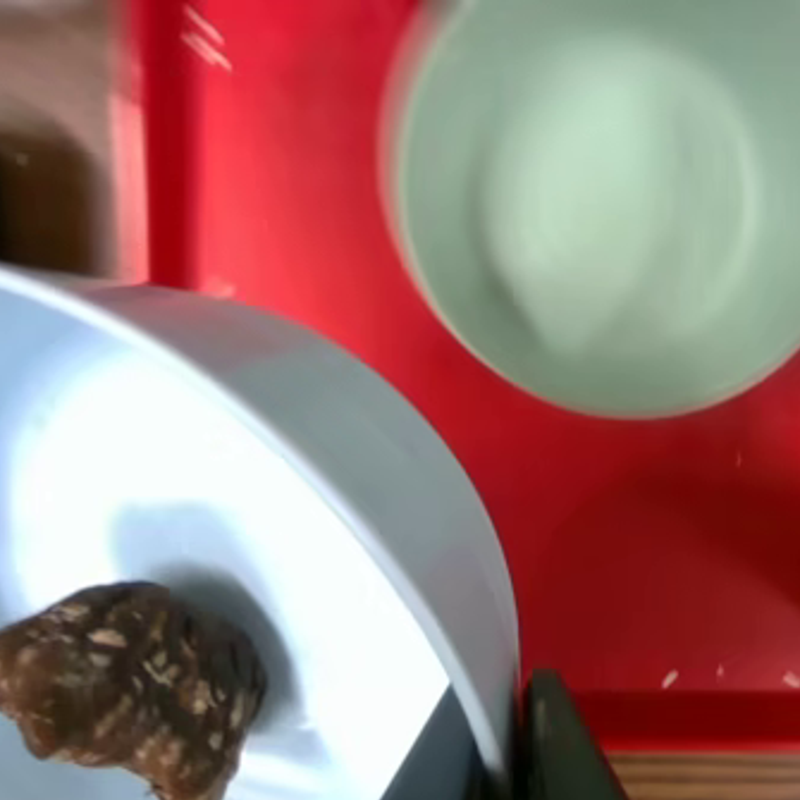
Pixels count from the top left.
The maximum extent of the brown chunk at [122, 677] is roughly 4.0 centimetres.
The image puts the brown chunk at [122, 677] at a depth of 11.9 centimetres.
